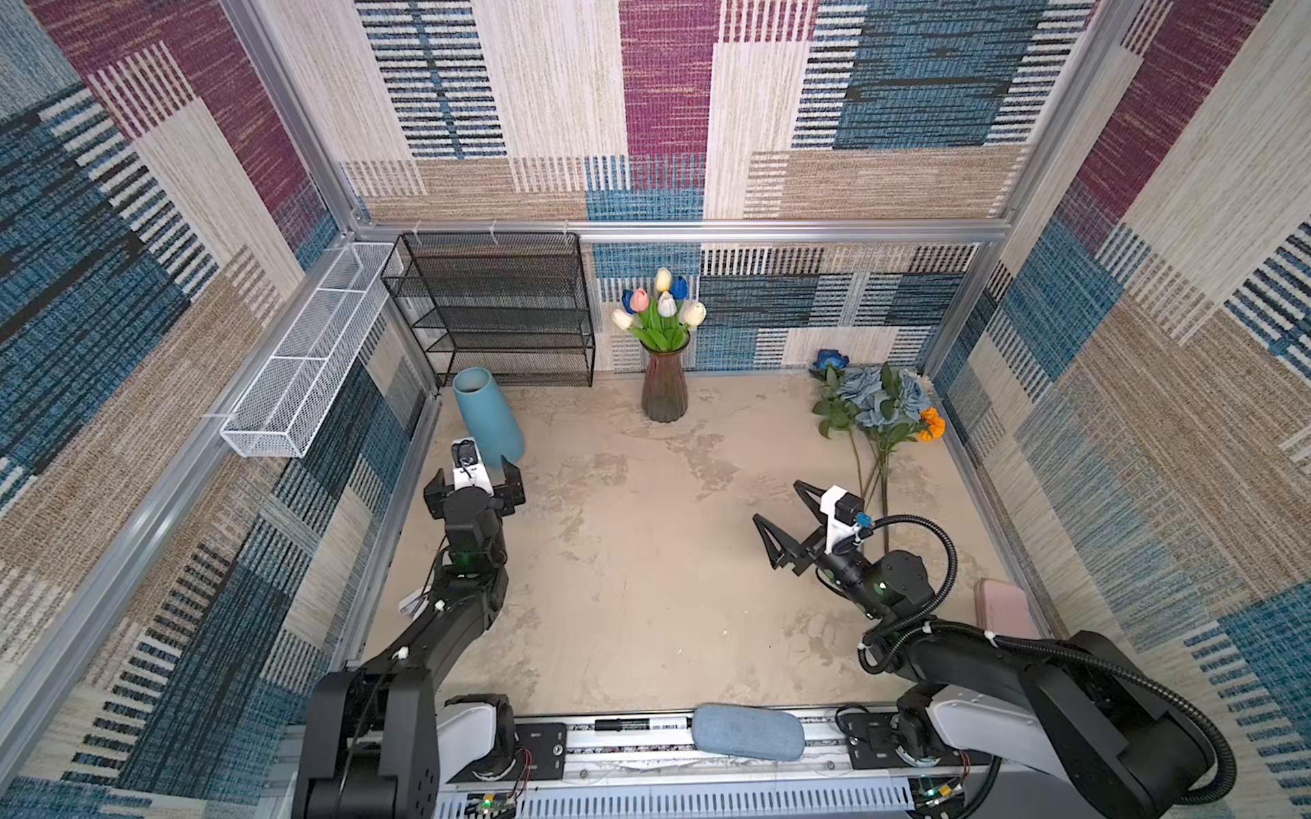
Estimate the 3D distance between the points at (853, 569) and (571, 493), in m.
0.552
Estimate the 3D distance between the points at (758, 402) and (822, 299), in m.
0.265
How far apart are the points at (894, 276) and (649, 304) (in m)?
0.543
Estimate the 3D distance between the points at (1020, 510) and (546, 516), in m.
0.903
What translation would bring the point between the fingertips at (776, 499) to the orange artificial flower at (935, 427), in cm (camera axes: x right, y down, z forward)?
40.7, -10.7, 31.5
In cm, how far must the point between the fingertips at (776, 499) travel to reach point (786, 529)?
7.1
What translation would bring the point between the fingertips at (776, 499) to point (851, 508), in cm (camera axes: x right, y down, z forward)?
6.6, -0.6, -12.8
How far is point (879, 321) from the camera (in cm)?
119.2
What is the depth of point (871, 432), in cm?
109.9
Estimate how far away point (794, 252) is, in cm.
105.5
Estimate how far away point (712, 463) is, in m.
1.086
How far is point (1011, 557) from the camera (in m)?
0.999
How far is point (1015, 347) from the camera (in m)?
0.988
